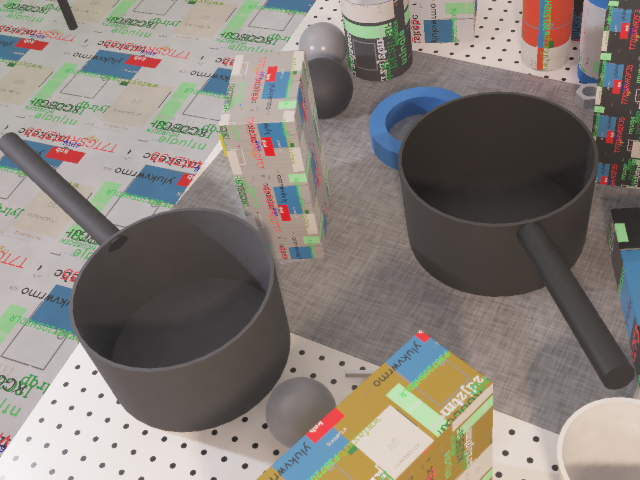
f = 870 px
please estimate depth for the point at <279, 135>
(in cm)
71.7
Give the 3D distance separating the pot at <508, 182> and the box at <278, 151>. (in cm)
25.4
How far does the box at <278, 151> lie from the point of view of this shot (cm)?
73.0
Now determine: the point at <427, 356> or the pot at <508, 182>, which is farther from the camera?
pot at <508, 182>
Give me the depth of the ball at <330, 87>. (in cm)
91.8
